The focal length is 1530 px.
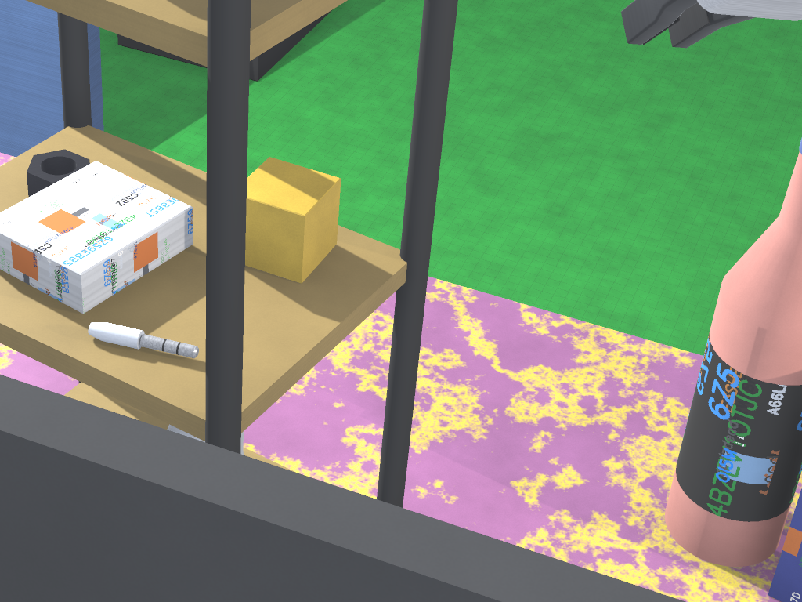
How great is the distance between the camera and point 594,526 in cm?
99.7

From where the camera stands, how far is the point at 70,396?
1.039m

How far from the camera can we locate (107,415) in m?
0.419

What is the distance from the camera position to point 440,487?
1.015 metres

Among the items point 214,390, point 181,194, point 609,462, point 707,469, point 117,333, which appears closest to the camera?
point 214,390

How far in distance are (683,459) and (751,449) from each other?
59 mm

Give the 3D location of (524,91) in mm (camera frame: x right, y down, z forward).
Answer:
(261, -443, 3231)

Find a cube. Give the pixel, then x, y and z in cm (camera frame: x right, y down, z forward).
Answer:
[290, 219], at (-5.8, -4.3, 80.1)

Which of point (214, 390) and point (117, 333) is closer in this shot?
point (214, 390)

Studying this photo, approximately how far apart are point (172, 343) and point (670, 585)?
381mm

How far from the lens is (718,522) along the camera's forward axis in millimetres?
958

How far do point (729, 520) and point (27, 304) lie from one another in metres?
0.452

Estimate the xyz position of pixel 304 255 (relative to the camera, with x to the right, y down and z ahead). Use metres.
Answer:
(-0.051, -0.024, 0.812)

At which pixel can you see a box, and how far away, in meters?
(92, 235), 0.798 meters

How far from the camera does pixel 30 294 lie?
0.795 m

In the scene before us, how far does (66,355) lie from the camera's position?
0.758 metres

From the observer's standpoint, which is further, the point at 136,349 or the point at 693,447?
the point at 693,447

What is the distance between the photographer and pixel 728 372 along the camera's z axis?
0.902 metres

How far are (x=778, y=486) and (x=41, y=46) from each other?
1.948 m
